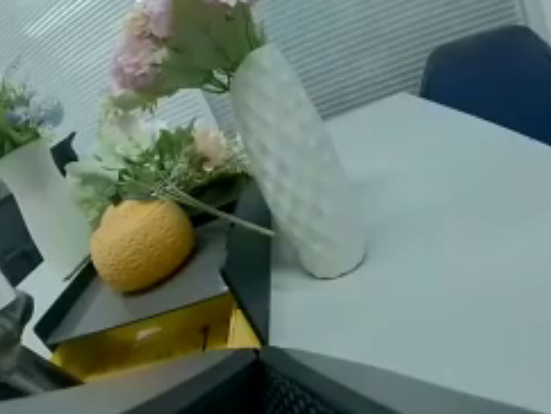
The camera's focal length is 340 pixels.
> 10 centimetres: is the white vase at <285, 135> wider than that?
Nope
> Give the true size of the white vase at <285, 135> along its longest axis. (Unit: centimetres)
20.0
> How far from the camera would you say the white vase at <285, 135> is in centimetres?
25.6
